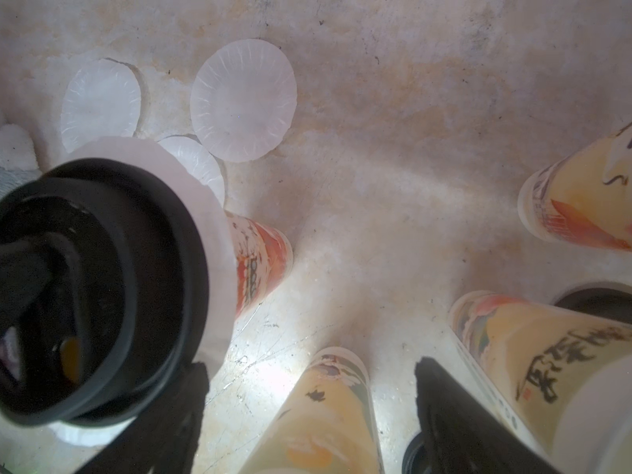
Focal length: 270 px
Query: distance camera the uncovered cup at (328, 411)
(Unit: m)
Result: ~0.146 m
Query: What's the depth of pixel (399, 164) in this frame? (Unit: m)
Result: ~0.249 m
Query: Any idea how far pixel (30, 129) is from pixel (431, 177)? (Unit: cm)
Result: ~48.1 cm
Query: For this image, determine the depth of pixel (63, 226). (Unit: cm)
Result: ~8.3 cm
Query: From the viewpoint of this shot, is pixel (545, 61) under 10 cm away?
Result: no
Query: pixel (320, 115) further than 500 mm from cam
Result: no
